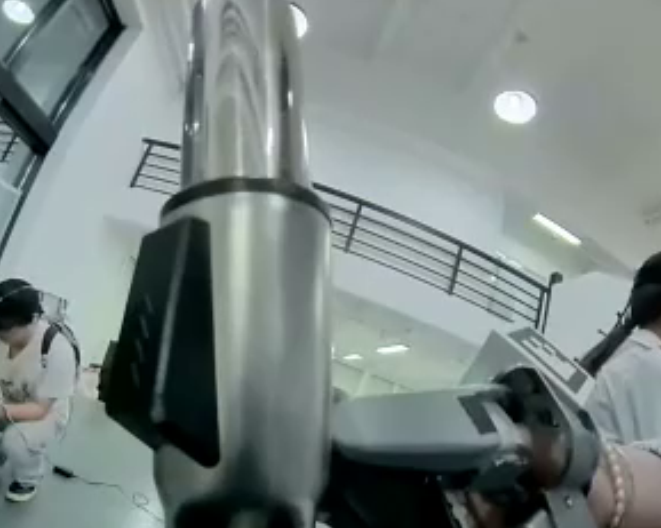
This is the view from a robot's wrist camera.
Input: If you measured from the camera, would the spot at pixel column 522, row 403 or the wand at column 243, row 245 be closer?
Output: The wand at column 243, row 245
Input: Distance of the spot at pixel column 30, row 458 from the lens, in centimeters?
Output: 90.7 cm
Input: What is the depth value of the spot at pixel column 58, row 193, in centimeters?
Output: 310.2 cm
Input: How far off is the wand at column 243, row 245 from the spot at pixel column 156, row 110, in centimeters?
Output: 597.0 cm
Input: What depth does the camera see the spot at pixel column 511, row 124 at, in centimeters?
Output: 539.6 cm
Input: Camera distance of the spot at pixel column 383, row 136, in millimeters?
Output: 5404 mm
